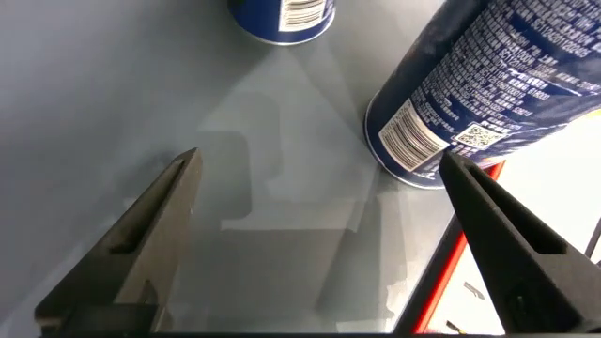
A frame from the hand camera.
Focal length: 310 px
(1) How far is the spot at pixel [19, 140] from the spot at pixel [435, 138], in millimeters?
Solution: Around 190 millimeters.
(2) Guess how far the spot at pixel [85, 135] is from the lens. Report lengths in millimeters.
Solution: Around 152 millimeters.
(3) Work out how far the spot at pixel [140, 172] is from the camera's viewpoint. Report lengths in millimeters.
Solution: Around 148 millimeters.
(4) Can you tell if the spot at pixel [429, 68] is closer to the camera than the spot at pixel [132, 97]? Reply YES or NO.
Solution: YES.
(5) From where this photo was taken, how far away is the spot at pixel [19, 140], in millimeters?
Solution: Around 148 millimeters.
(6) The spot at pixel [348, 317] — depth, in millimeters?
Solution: Around 136 millimeters.
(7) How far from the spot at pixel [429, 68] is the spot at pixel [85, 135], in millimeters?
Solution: Around 158 millimeters.
